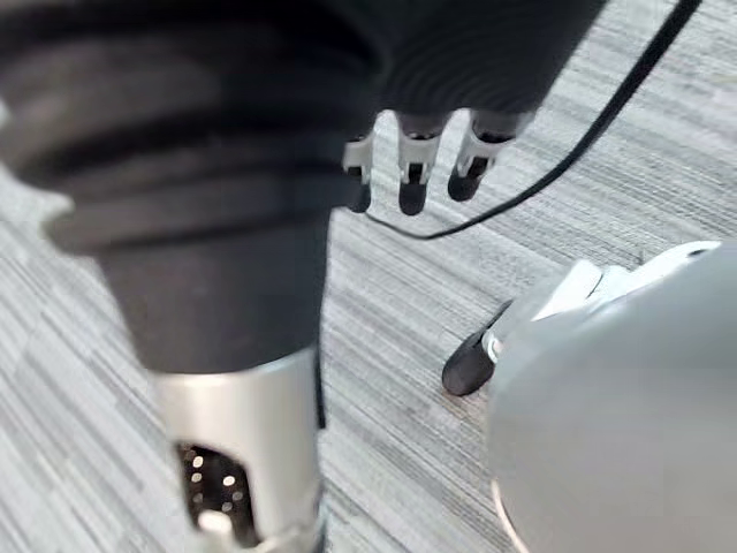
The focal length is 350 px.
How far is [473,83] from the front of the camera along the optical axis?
2.59 inches

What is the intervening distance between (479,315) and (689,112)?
40.7cm

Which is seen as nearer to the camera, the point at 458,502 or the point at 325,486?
the point at 458,502

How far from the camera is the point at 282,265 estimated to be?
52 mm

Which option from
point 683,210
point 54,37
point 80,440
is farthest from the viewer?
point 80,440

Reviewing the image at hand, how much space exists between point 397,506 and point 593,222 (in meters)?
0.535

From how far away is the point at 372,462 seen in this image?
0.590 metres

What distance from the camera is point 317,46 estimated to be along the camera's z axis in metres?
0.042

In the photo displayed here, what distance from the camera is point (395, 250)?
2.020 ft

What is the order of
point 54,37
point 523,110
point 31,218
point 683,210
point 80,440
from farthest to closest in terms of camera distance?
point 31,218 > point 80,440 > point 683,210 > point 523,110 > point 54,37

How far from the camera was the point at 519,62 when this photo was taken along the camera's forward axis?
0.061m

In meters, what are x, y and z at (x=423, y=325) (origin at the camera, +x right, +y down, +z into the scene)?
(0.107, 0.060, 0.583)

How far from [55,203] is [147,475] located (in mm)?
813

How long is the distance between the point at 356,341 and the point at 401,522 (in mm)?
300

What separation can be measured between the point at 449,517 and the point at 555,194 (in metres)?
0.524

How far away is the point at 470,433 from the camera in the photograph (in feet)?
1.756

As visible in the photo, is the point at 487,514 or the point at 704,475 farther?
the point at 487,514

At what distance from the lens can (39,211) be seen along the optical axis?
3.353 ft

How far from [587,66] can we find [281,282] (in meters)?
0.698

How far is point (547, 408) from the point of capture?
0.528 feet

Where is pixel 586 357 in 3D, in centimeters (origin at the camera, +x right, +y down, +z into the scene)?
(9.9, 3.0, 15.1)

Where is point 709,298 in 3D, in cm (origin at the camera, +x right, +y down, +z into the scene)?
(12.6, 0.3, 12.2)

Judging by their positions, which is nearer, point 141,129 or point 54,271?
point 141,129
